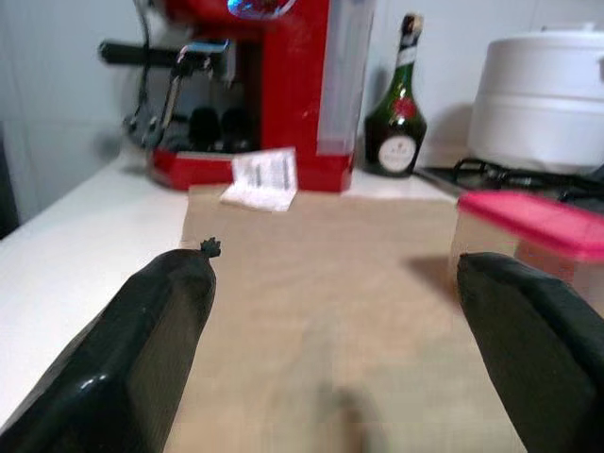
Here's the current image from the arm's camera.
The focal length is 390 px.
> In this image, which is closer: the spot at (537, 298) or the spot at (582, 229)? Answer in JSON.
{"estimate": "spot at (537, 298)"}
> How far into the scene is the spot at (533, 280), counting from the camera? [millimetres] Answer in JSON.
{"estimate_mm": 74}
> Check whether the distance from the camera to the spot at (573, 171) is below 400 mm. Answer in JSON.
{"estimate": false}
> How far is the spot at (537, 298) away from the spot at (239, 51)? [millimetres] Answer in JSON.
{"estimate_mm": 469}
> How far is it from the spot at (533, 280) over to the spot at (582, 229)? [millimetres] Answer in JSON.
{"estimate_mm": 165}
> Compared with the spot at (239, 51), is the spot at (271, 358) closer to the camera? Answer in JSON.
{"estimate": true}
> the depth at the spot at (376, 227)? [millimetres] Answer in JSON.
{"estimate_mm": 384}
